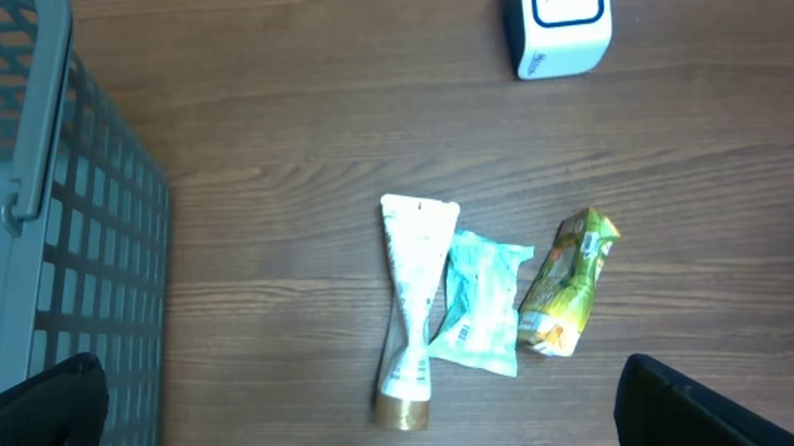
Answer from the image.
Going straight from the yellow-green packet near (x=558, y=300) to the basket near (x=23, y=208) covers 0.40 metres.
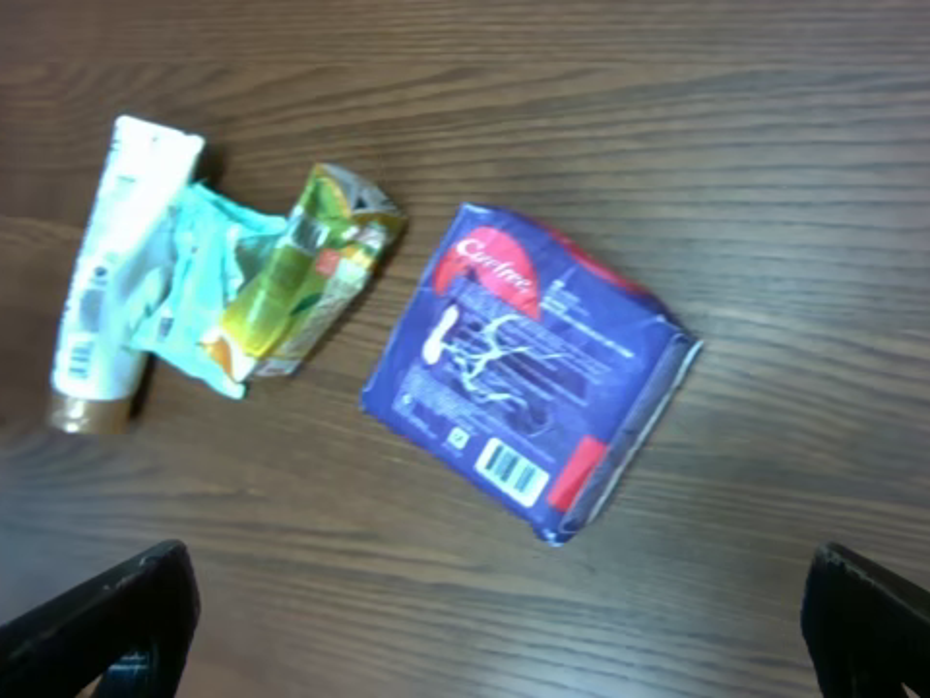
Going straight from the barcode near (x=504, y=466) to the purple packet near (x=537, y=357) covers 0.05 metres.
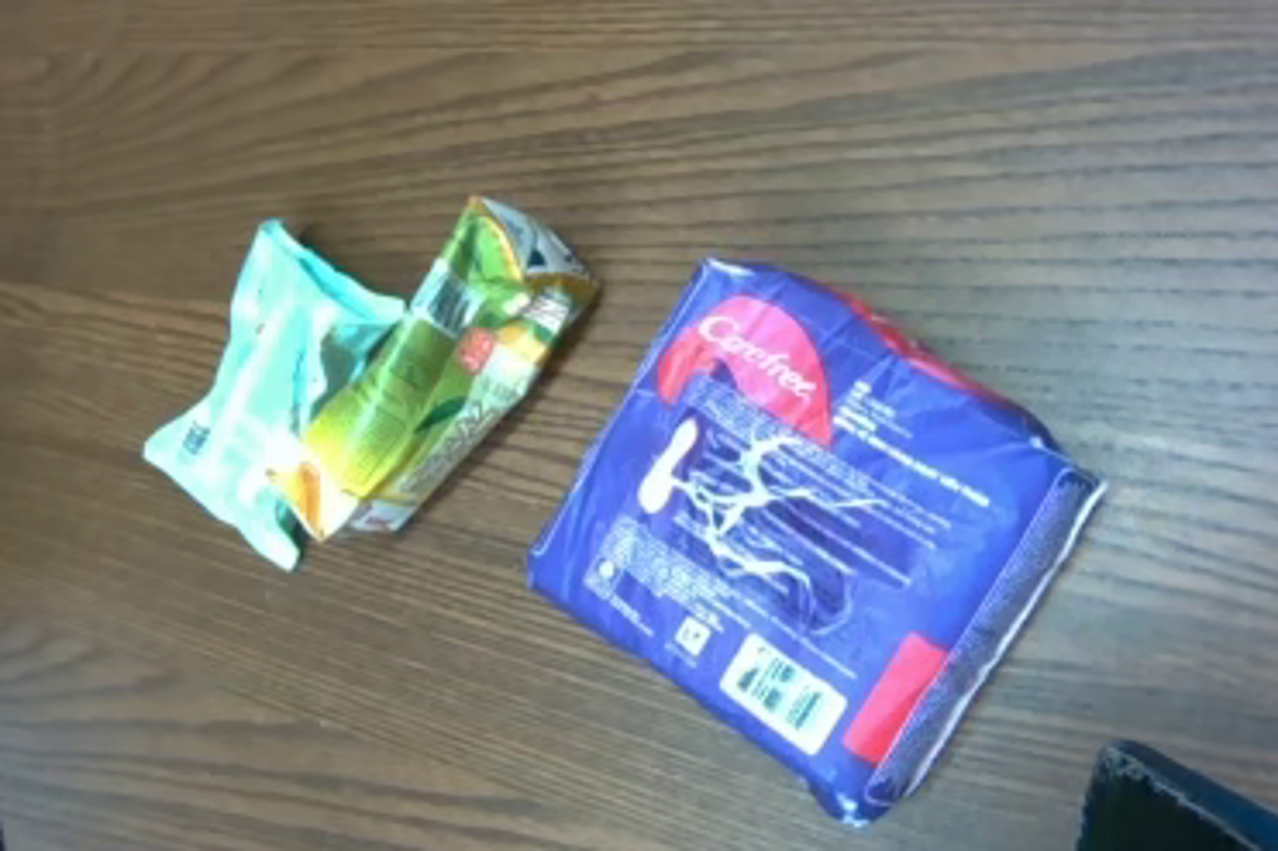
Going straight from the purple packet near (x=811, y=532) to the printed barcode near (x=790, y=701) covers 0.05 metres.
